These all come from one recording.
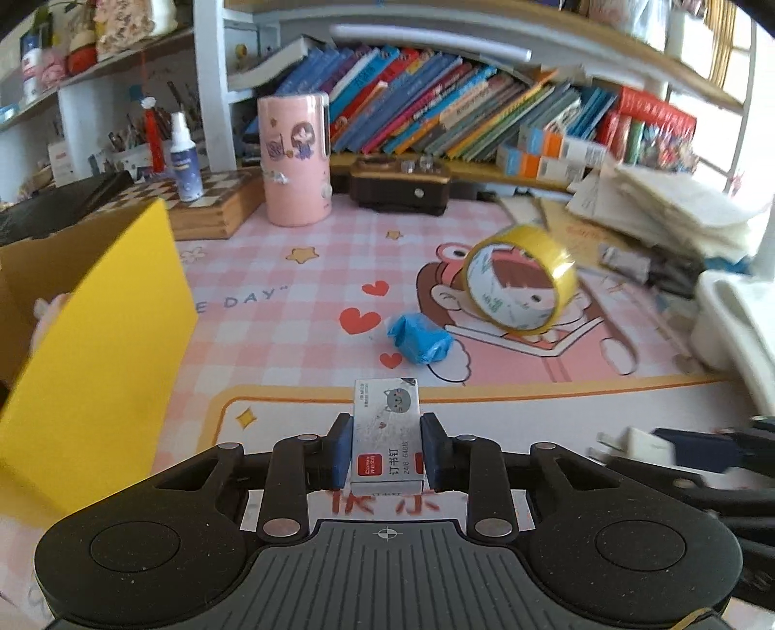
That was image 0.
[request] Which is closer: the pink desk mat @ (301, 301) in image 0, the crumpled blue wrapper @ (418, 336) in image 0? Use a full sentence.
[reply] In the comparison between the pink desk mat @ (301, 301) in image 0 and the crumpled blue wrapper @ (418, 336) in image 0, the closer to the camera is the crumpled blue wrapper.
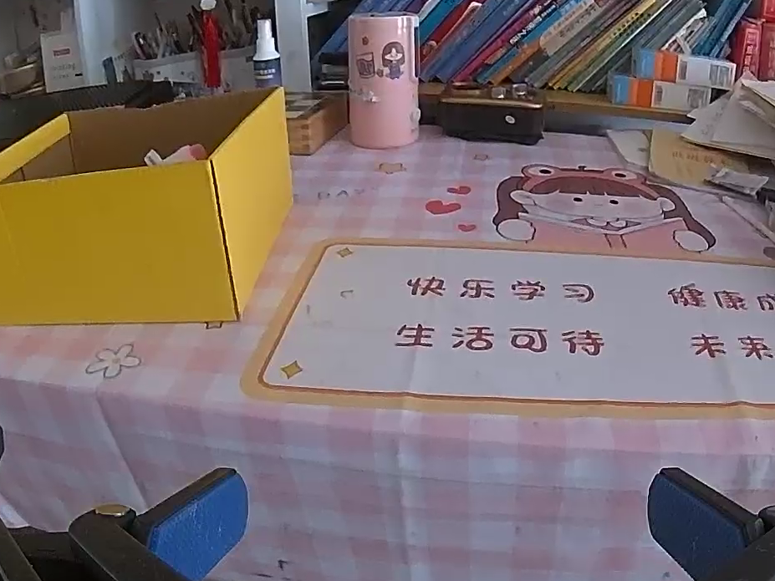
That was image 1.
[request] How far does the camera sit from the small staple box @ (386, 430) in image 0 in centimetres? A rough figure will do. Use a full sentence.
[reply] The distance between the camera and the small staple box @ (386, 430) in image 0 comes out to 13 centimetres.
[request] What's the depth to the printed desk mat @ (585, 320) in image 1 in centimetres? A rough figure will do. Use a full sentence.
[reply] The scene depth at the printed desk mat @ (585, 320) in image 1 is 42 centimetres.
